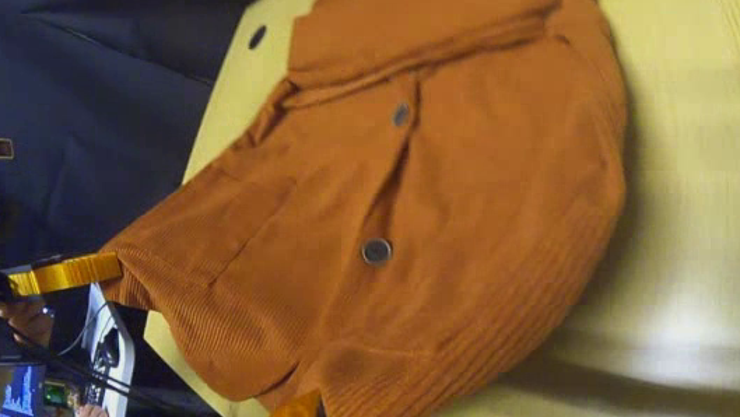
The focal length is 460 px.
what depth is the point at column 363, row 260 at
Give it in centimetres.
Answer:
33.5 centimetres
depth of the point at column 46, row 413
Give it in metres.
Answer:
0.359 metres
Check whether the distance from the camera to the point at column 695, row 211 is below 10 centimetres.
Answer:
No
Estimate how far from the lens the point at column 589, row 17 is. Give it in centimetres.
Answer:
24.9 centimetres
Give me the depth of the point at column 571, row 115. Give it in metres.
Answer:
0.252 metres
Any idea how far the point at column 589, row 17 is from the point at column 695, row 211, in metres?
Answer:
0.158 metres
